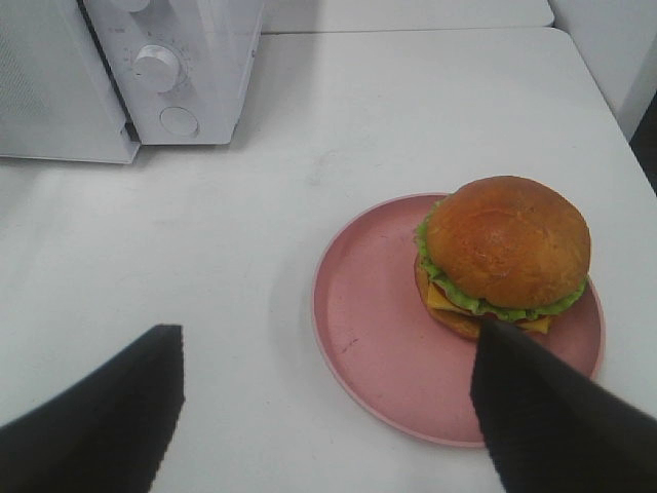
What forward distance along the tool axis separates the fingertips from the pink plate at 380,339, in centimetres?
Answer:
Approximately 22.6 cm.
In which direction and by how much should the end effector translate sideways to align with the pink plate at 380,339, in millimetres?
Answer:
About 44 mm to the right.
